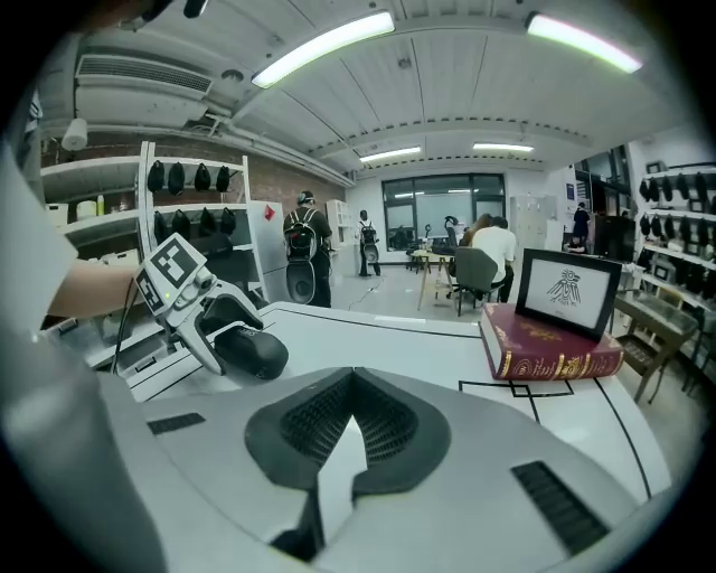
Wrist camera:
Between the surface at (474, 191) and the surface at (241, 169), the nearer to the camera turns out to be the surface at (241, 169).
In the comparison between the surface at (421, 194) and the surface at (318, 134), the closer to the camera is the surface at (318, 134).
distance from the surface at (318, 134) to the surface at (241, 188) is roughly 1.71 metres
